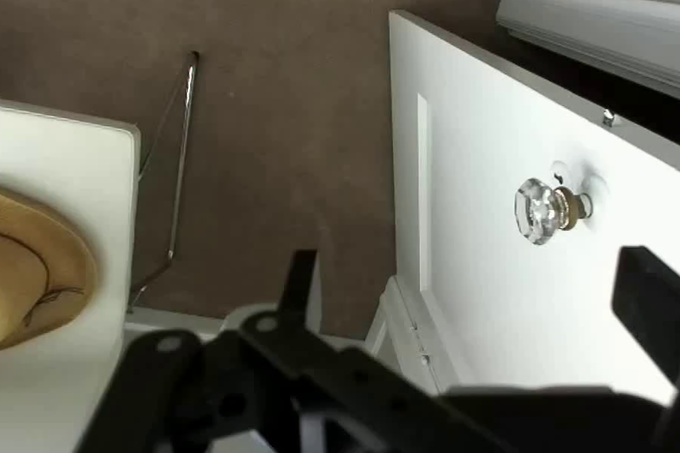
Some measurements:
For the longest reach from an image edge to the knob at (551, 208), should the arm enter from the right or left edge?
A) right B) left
B) left
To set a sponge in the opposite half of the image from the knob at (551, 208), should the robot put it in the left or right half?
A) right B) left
B) left
